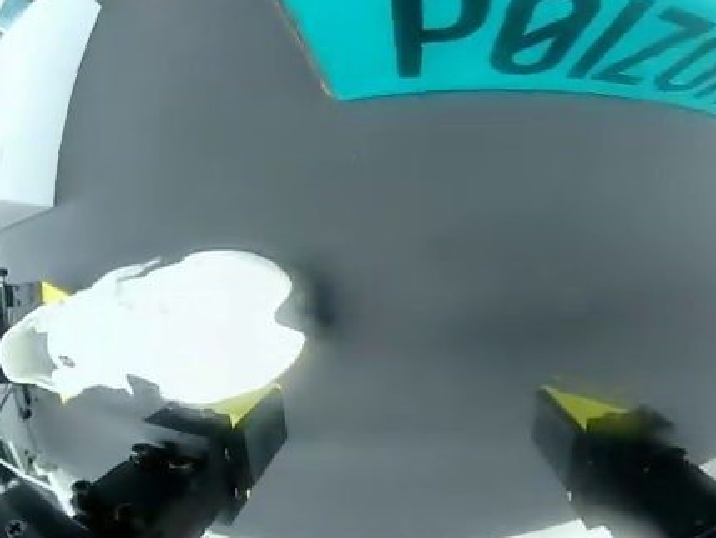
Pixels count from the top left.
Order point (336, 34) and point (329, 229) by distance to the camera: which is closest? point (336, 34)
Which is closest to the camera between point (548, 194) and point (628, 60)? point (628, 60)
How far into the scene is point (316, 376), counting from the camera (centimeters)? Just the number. 25.0
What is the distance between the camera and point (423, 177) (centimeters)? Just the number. 23.4
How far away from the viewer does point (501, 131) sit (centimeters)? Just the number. 22.4
